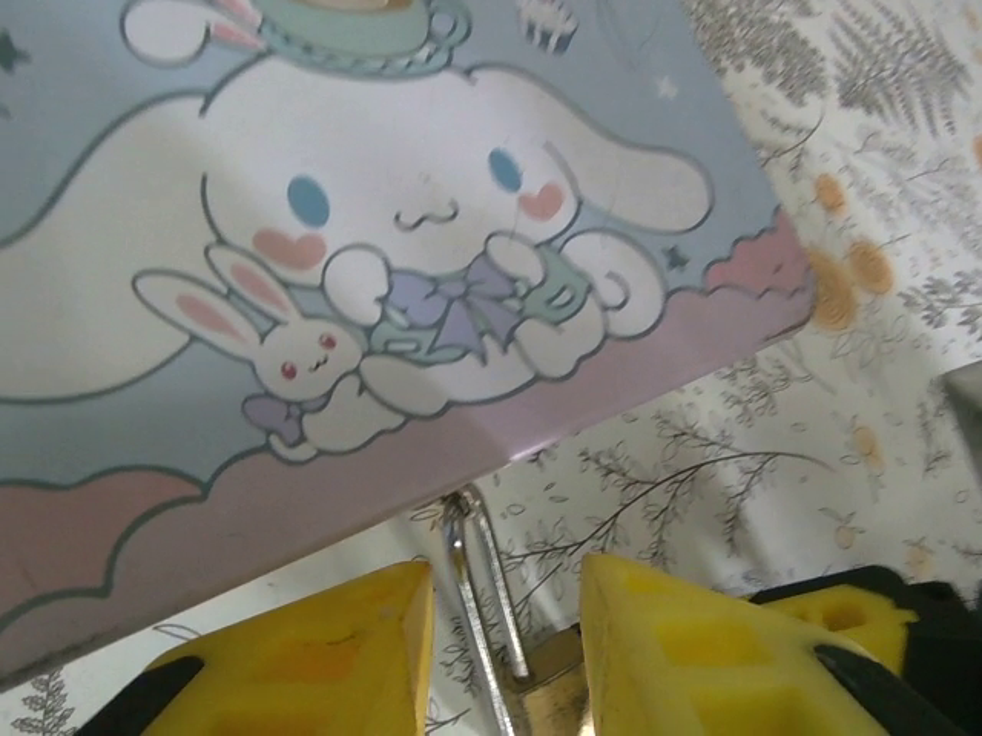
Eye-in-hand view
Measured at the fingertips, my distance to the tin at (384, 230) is 5.8 cm.
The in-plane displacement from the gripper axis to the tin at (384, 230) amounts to 1.9 cm left and 5.1 cm up.
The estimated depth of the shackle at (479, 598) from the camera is 15.5 cm.
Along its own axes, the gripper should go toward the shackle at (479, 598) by 0.6 cm left and 4.9 cm down.
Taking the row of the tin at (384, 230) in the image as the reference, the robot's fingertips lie below it.
